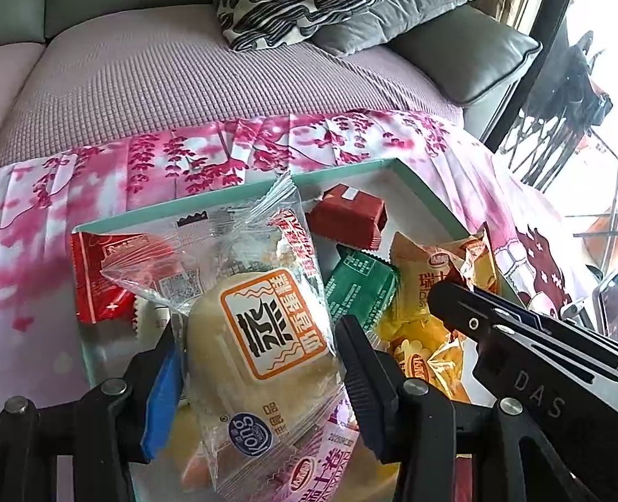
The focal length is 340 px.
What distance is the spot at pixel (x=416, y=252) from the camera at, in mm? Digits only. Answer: 232
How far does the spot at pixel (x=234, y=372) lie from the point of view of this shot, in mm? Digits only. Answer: 92
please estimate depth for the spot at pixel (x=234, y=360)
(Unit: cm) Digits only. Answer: 9.3
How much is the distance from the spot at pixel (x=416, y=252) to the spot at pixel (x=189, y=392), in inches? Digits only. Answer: 7.1
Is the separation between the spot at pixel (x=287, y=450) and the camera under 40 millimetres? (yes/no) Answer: no
